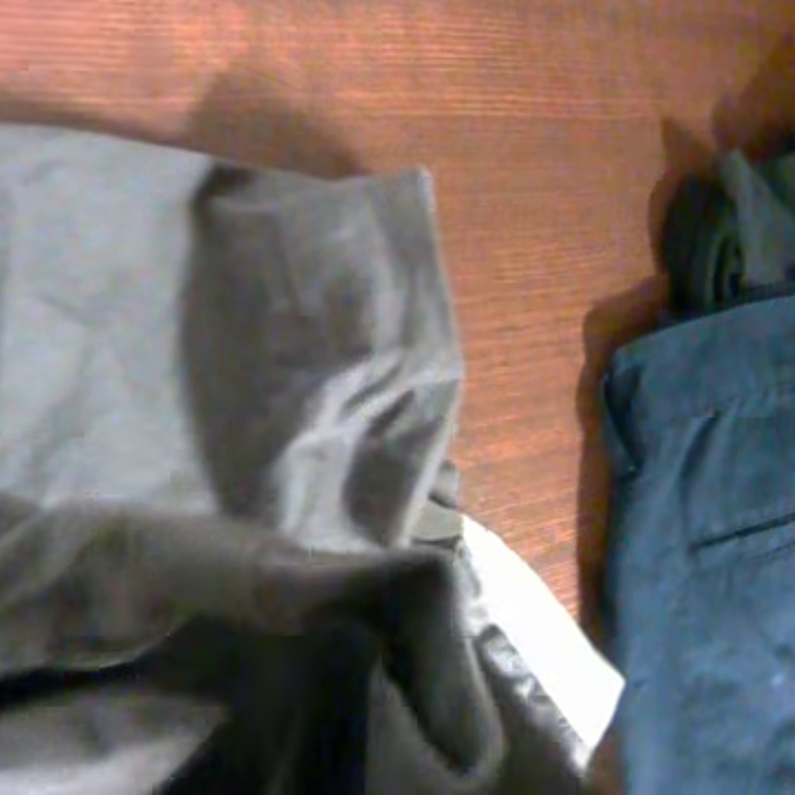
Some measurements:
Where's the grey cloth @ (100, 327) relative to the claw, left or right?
Left
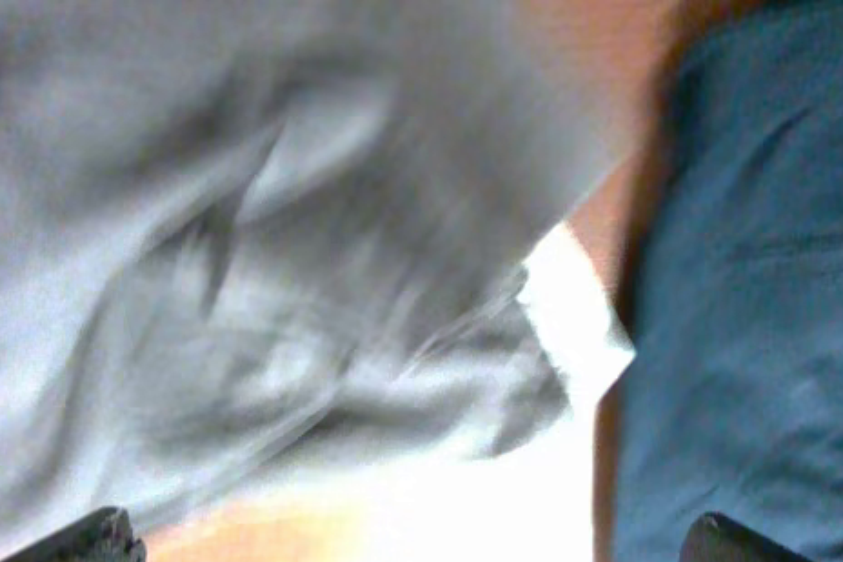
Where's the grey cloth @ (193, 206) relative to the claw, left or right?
Left
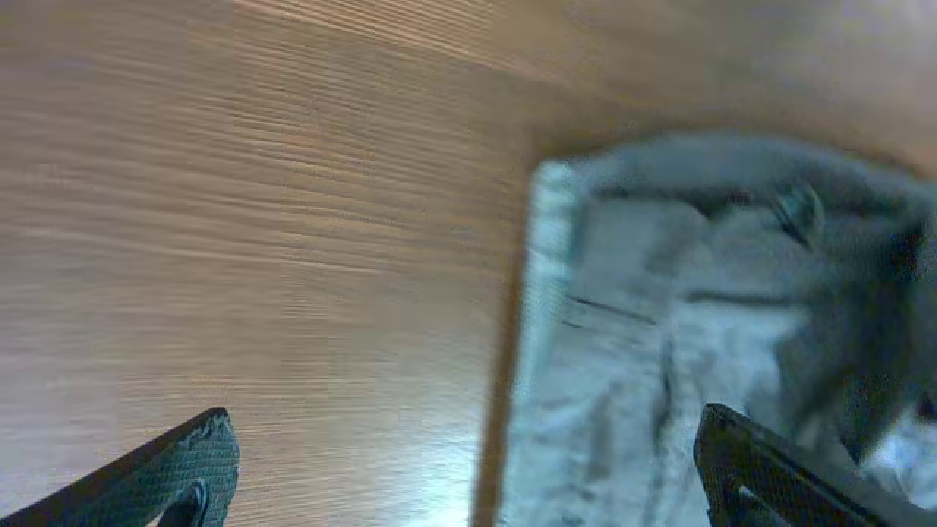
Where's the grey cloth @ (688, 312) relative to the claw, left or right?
Right
